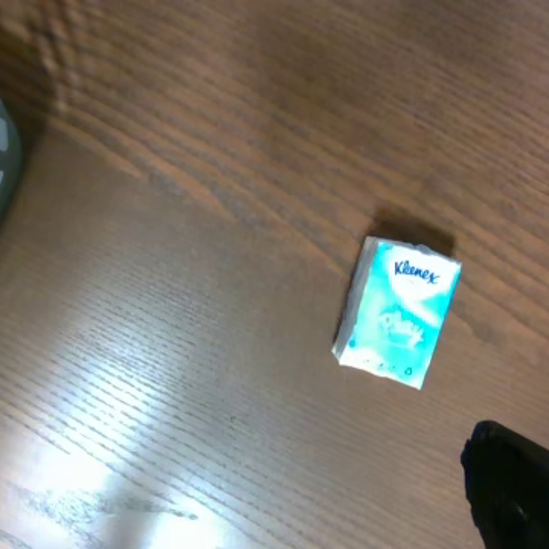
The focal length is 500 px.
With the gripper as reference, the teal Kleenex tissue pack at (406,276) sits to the right.
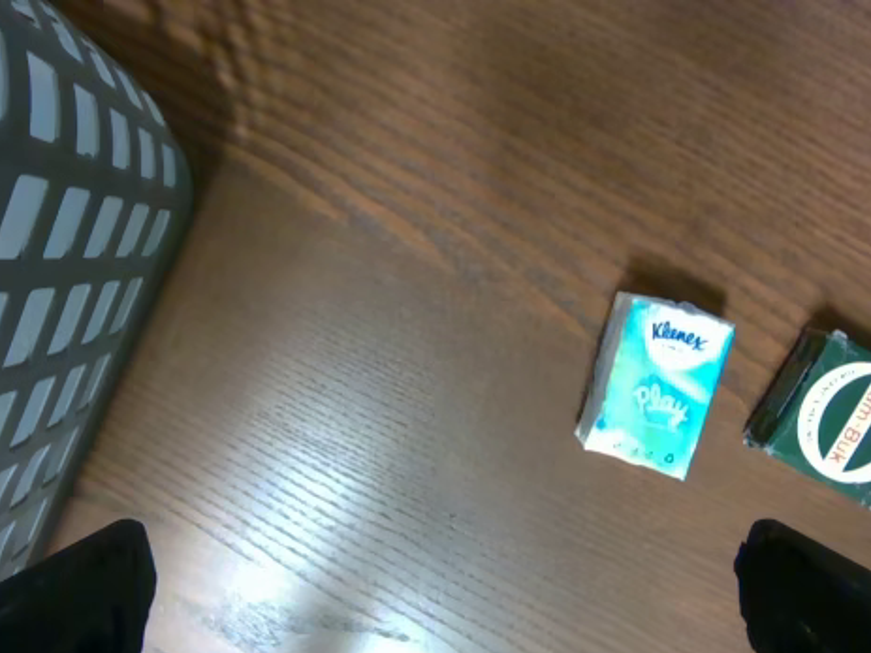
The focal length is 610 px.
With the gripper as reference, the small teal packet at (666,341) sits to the right.
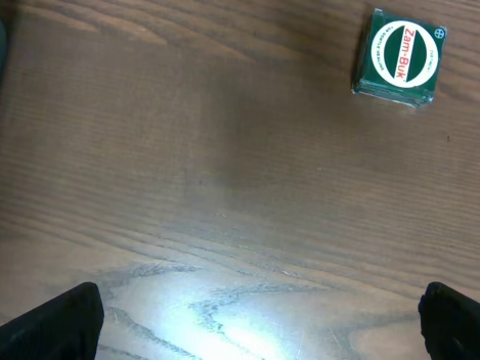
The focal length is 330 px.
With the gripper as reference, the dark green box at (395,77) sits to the right.
